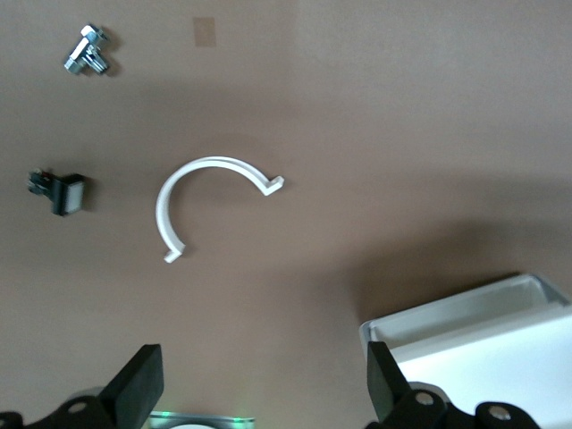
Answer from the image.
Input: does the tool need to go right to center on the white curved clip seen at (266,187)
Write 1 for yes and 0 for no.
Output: 0
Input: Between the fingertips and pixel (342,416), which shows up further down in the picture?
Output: Pixel (342,416) is further down in the picture.
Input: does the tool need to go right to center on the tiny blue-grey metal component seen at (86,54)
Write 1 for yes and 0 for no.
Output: 0
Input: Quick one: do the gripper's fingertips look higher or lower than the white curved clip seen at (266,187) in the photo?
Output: The gripper's fingertips are lower in the photo.
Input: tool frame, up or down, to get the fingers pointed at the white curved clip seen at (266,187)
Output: For pointing at the white curved clip seen at (266,187), the required vertical shift in gripper coordinates is up.
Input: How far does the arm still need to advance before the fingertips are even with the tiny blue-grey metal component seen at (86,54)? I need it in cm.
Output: Along the tool axis, the tiny blue-grey metal component seen at (86,54) sits beyond the tool tip by 23.4cm.
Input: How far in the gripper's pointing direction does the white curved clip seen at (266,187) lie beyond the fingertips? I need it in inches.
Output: The axial distance from the jaws to the white curved clip seen at (266,187) is 11.2in.
